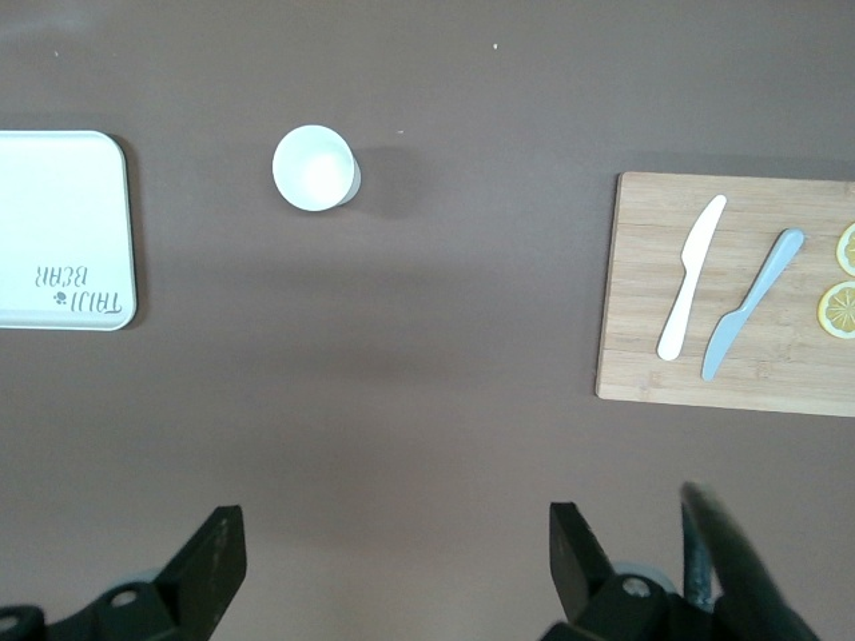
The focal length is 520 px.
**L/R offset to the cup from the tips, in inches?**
Left 3.8in.

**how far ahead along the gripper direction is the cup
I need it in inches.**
About 14.0in.

